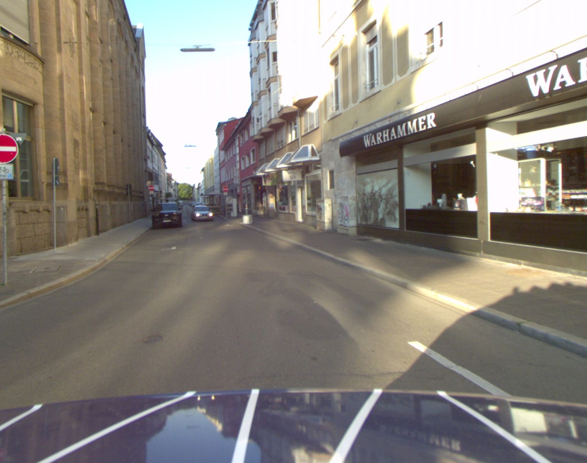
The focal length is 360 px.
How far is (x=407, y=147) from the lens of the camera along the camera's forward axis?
1106 centimetres

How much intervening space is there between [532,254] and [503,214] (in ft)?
4.11

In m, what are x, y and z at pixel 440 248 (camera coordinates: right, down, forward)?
(3.79, 0.42, 10.02)

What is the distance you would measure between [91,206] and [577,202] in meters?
19.2

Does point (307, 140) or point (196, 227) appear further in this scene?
point (196, 227)

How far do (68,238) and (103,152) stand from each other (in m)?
8.93

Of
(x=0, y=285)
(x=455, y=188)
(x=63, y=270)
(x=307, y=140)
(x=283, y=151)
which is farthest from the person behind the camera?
(x=283, y=151)

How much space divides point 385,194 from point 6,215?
11985mm

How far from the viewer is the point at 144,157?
39.7 metres

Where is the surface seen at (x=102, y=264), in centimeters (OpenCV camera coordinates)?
(-564, 96, 1015)

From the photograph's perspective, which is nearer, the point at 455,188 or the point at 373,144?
the point at 373,144

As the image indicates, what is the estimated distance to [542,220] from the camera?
7588 millimetres

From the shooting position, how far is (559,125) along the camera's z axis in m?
11.2

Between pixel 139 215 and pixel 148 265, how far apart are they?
86.1 feet

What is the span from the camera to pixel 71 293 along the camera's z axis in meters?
7.18

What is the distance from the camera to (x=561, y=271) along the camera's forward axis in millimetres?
6944

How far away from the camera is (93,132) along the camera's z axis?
19.6 m

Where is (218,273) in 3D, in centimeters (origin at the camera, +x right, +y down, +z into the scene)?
(-186, 101, 870)

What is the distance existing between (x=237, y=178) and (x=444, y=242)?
114 ft

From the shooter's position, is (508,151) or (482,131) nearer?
(508,151)

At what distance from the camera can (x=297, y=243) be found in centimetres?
1415

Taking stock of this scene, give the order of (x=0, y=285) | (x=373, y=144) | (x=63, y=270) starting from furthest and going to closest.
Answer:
(x=373, y=144)
(x=63, y=270)
(x=0, y=285)

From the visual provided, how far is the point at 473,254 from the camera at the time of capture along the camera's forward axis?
9025 mm
